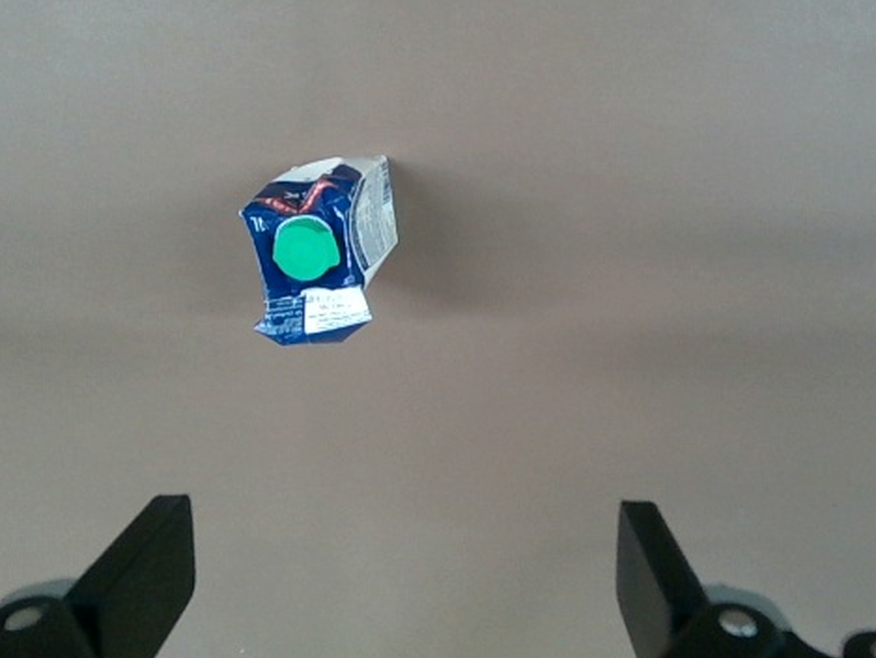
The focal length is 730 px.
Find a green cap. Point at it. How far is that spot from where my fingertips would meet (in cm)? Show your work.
Where the fingertips would meet: pixel (412, 518), depth ≈ 16.4 cm
Green cap: pixel (303, 242), depth ≈ 37.4 cm
Forward = object depth − fingertip depth = 37.4 − 16.4 = 21.0 cm
Right of the fingertips ≈ -7.0 cm
Down from the fingertips ≈ -6.7 cm
Distance = √(forward² + right² + down²) = √(21.0² + (-7.0)² + (-6.7)²) = 23.1 cm
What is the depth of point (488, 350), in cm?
59.2
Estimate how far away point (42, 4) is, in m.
0.530
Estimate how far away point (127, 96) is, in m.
0.545
